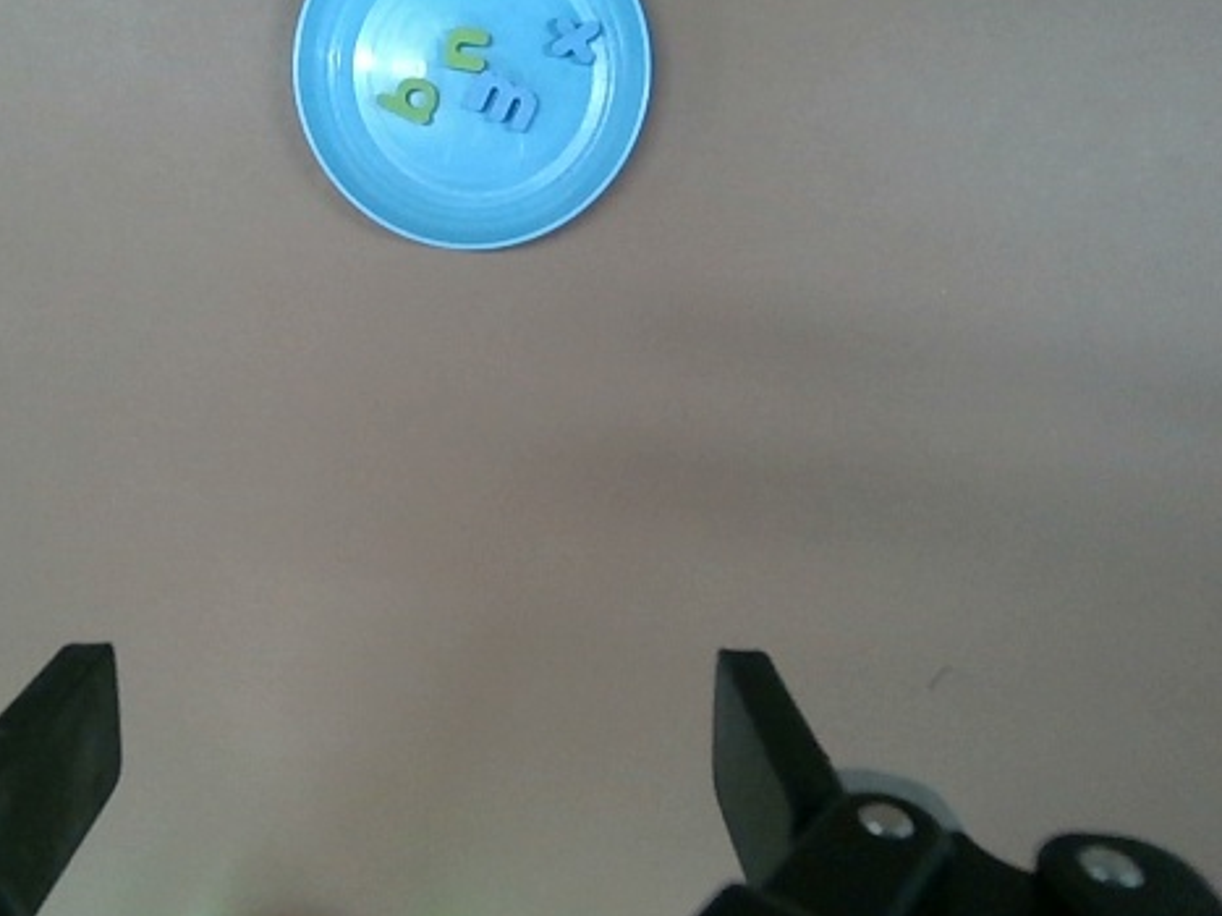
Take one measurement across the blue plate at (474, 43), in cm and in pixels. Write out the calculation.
True size ≈ 19.8 cm
Edges: (296, 66), (650, 66)
Apparent size = 650 - 296 = 354 px
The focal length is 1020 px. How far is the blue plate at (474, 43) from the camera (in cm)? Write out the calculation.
Distance = focal length · true size / apparent size = 1020 · 19.8 / 354 = 57.1 cm
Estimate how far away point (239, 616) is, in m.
0.64
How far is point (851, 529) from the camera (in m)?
0.63
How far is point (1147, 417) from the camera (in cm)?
61.7
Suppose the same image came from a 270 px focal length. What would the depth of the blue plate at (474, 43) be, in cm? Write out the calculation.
Distance = focal length · true size / apparent size = 270 · 19.8 / 354 = 15.1 cm
